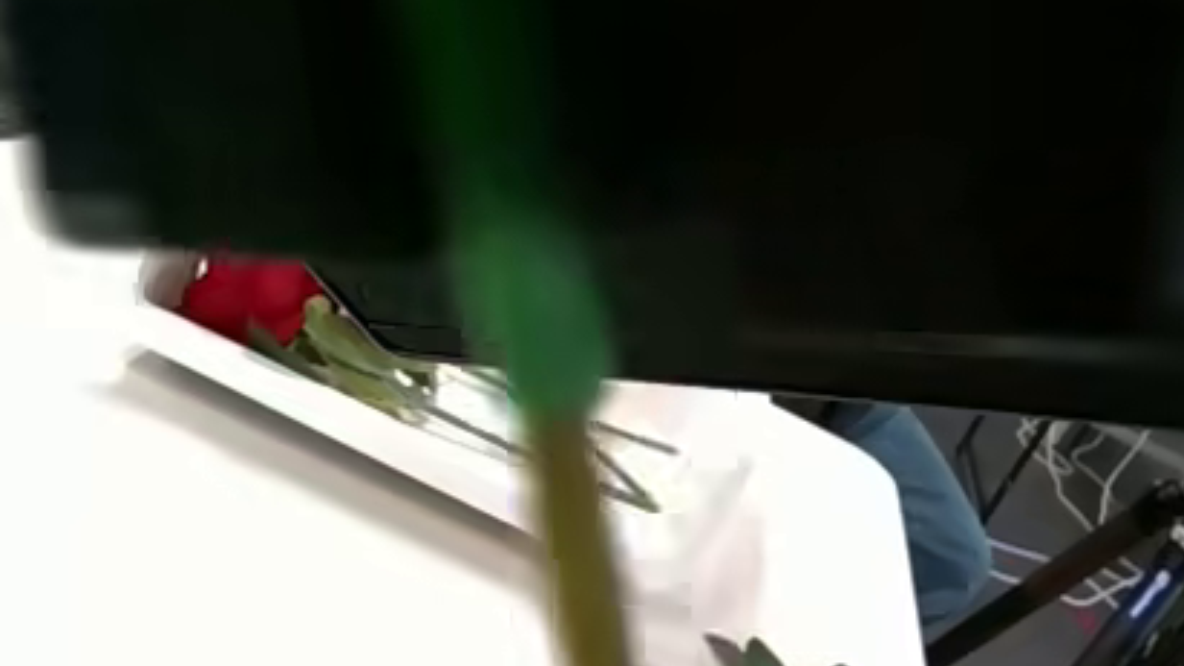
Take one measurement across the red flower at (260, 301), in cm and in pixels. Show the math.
Actual size ≈ 6.8 cm
Endpoints: (184, 293), (304, 306)
Size in pixels = sqrt((304 - 184)^2 + (306 - 293)^2) = 121 px
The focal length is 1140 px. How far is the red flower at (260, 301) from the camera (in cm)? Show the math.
Distance = focal length * actual size / size in pixels = 1140 * 6.8 / 121 = 64.1 cm
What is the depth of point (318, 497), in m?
0.60
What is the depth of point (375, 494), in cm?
62.6
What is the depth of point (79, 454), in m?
0.54
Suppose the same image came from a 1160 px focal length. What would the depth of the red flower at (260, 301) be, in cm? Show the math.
Distance = focal length * actual size / size in pixels = 1160 * 6.8 / 121 = 65.2 cm
